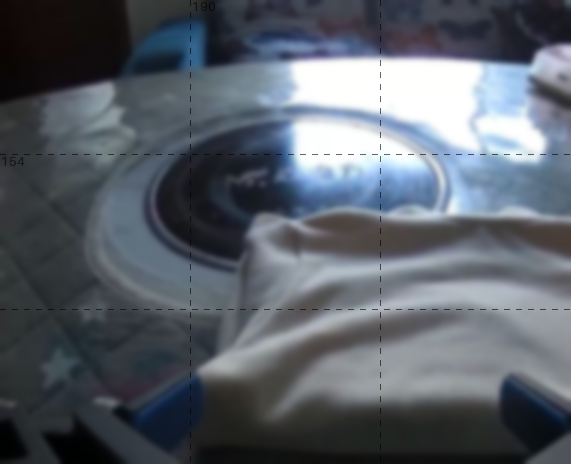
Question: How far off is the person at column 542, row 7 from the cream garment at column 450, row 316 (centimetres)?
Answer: Roughly 199.7cm

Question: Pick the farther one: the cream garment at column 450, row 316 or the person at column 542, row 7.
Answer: The person

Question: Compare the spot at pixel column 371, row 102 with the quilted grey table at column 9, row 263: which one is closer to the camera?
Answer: The quilted grey table at column 9, row 263

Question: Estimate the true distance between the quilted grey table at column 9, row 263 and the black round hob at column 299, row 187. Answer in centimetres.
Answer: Roughly 23.0cm

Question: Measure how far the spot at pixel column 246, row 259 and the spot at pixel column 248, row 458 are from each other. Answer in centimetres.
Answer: Roughly 11.0cm

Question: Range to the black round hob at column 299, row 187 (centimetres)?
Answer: Roughly 35.4cm

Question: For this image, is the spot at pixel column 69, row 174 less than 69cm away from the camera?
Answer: Yes

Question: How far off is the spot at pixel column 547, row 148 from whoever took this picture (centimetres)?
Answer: Roughly 39.1cm

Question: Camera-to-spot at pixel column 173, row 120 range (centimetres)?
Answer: Roughly 47.7cm

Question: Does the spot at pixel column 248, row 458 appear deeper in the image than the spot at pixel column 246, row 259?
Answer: No

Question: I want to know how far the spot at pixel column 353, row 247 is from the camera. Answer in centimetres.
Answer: Roughly 25.1cm

